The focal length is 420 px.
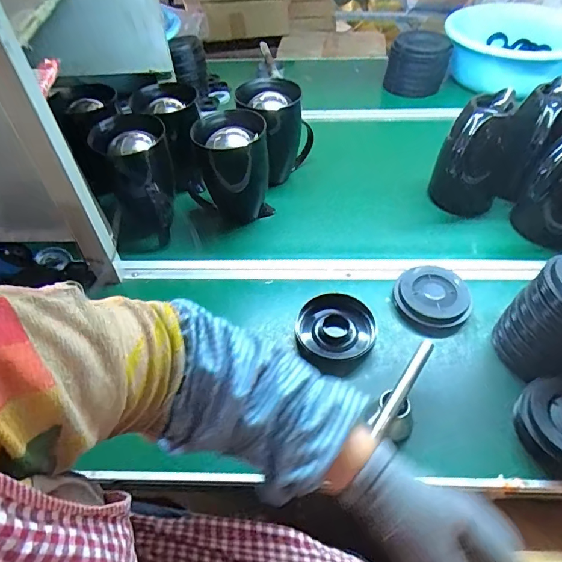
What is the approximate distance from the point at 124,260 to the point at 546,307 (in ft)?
2.202

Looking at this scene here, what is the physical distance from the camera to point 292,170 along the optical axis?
0.931 metres

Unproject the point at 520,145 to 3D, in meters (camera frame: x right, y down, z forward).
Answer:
(0.431, -0.245, 0.761)

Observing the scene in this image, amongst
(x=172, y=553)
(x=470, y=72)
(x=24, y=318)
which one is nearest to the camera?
(x=24, y=318)

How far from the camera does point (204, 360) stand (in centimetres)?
34.7

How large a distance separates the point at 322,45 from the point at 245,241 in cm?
109.3

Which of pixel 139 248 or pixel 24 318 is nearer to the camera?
pixel 24 318

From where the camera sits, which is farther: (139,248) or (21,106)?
(139,248)

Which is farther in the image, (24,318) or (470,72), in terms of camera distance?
(470,72)

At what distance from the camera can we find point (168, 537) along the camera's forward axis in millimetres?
414

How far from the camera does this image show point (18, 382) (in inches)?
8.83

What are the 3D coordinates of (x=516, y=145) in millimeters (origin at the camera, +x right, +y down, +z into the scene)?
(426, -245, 763)

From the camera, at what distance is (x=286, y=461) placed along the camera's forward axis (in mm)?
327

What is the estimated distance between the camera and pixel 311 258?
78.1cm

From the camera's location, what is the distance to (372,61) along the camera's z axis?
1405mm

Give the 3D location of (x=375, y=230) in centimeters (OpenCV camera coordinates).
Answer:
(18.5, -9.9, 83.0)

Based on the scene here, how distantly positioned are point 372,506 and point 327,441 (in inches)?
2.23

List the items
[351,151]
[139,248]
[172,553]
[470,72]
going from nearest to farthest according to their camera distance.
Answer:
[172,553]
[139,248]
[351,151]
[470,72]

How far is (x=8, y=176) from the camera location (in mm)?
627

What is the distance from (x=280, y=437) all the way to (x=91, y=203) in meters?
0.477

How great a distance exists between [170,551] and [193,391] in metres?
0.179

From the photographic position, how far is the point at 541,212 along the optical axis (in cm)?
76.0

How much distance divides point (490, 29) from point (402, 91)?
1.162 ft
